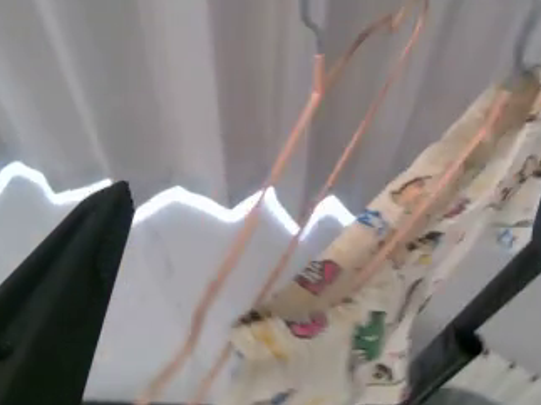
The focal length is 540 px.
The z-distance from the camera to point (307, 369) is 11.0 inches.
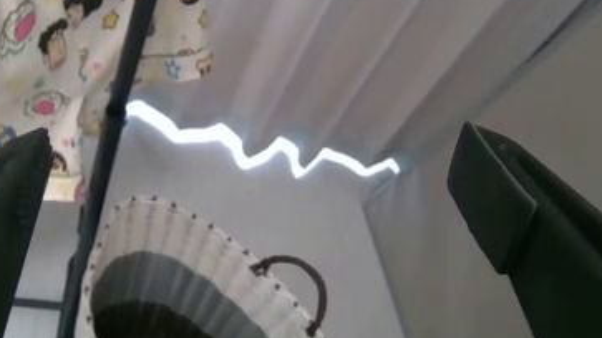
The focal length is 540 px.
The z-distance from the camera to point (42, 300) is 44.0 inches.
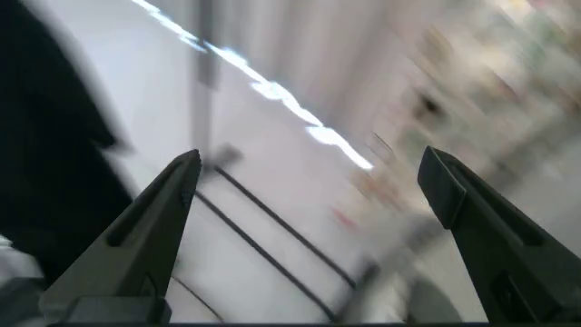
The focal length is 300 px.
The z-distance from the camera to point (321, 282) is 40.1 inches.
